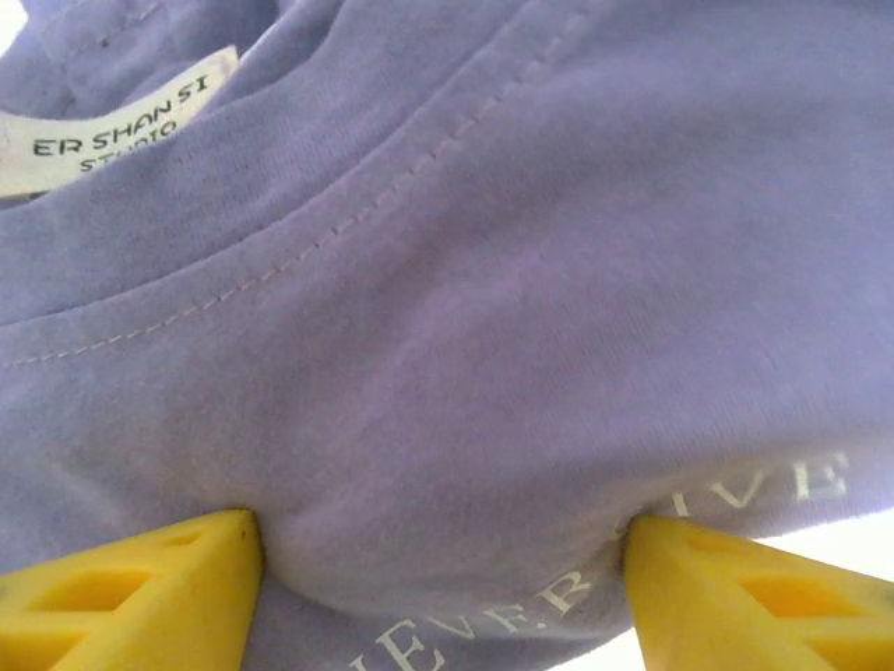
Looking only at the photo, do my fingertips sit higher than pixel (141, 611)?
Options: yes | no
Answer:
yes
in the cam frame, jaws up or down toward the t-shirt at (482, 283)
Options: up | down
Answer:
up
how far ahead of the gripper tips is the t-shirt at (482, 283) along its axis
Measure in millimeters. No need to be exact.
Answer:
6 mm
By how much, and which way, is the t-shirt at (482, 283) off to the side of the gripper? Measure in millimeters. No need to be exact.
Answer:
right by 6 mm
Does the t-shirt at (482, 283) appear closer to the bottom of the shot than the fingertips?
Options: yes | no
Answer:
no
